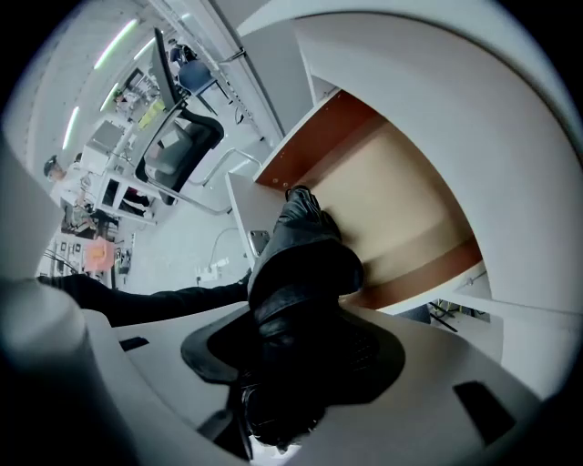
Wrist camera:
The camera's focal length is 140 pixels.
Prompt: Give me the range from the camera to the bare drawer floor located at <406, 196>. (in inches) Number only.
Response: 7.0

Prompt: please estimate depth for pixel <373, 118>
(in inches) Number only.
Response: 7.5

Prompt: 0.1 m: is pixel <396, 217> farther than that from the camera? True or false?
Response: True

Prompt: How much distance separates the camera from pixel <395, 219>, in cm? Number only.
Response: 19.2

